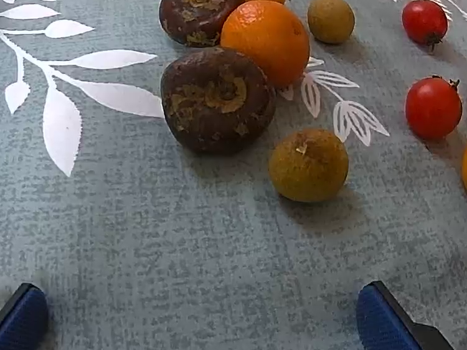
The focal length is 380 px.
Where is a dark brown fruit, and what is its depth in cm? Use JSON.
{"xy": [219, 99], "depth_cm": 13.4}
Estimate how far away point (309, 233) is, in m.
0.125
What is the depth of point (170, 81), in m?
0.135
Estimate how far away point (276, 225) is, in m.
0.127
